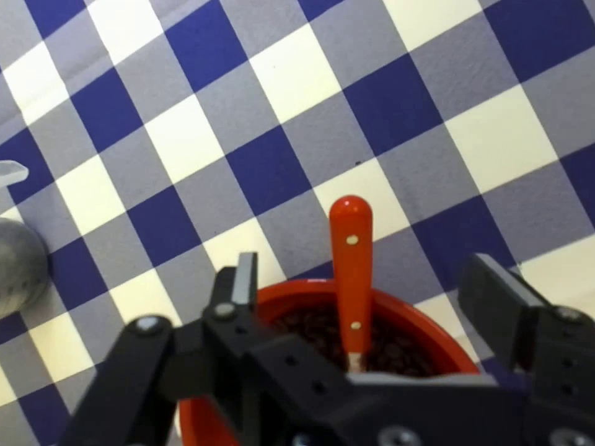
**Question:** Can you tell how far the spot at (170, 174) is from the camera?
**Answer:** 11.4 in

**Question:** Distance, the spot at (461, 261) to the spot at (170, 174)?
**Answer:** 7.2 in

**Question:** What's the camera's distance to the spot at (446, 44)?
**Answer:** 9.7 in

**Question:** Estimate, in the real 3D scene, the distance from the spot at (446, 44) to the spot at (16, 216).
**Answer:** 12.2 in

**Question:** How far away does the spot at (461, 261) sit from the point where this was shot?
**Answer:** 10.2 in

